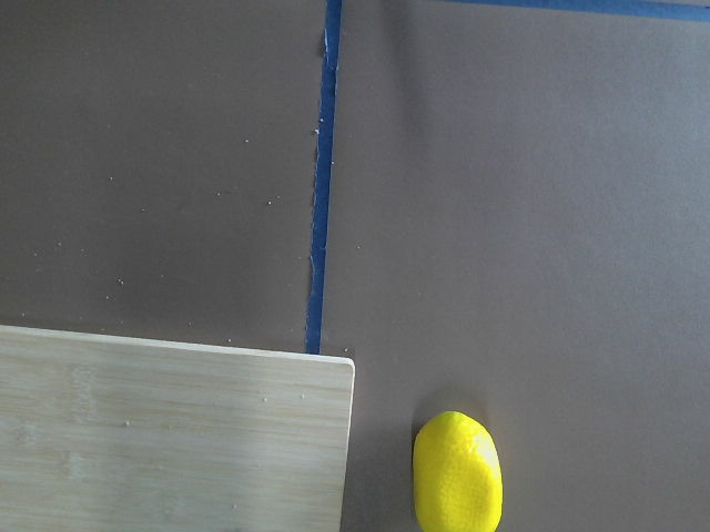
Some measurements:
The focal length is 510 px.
**Question:** how far is the spot at (224, 348) from the spot at (556, 364) in real life
Give it in cm. No need to be exact. Return JSON.
**Answer:** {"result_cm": 22}

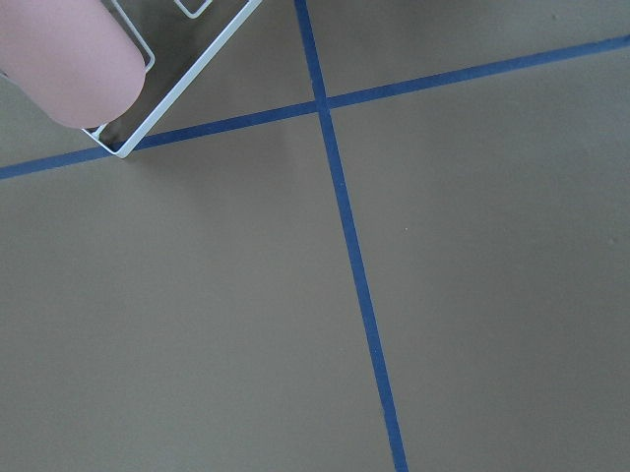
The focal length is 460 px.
**Question:** how far is the spot at (451, 314) from the spot at (421, 112) in real life
Give it in cm. No need to be exact. Return JSON.
**Answer:** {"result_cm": 17}

